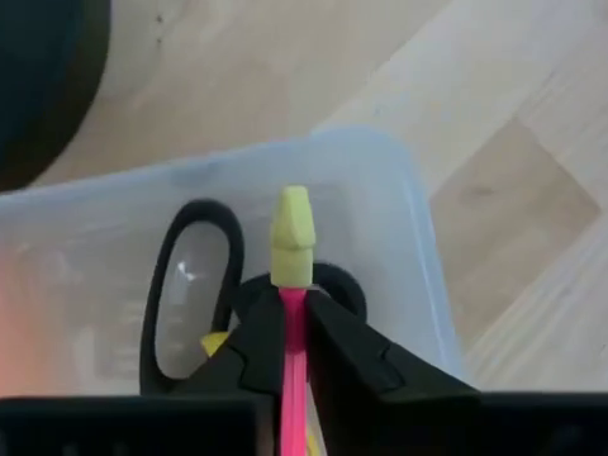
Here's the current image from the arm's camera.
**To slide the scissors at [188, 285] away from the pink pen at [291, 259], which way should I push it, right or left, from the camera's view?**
left

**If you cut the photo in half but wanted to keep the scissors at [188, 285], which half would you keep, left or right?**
left

